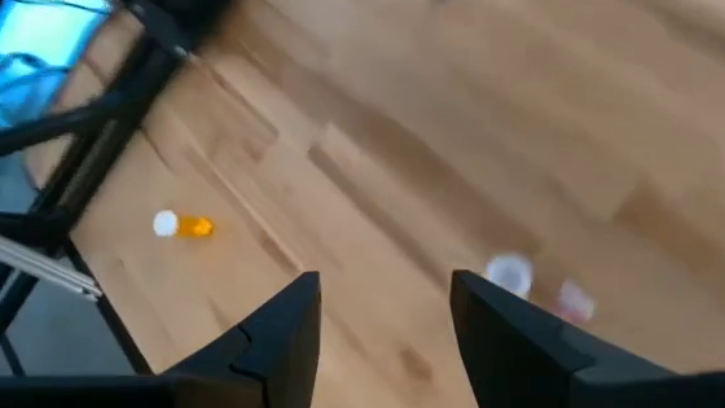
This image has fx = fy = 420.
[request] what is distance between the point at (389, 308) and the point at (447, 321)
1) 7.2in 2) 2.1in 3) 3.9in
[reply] 2
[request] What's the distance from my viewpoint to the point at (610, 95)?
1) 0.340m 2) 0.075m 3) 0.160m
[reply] 1
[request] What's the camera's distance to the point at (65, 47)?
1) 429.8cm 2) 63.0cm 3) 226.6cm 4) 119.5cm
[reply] 2
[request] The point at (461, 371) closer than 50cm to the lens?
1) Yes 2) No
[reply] 1
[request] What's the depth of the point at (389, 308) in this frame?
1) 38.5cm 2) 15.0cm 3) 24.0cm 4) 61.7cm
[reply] 1
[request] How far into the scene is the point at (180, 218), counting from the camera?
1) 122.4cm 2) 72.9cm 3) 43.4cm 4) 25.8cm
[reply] 3
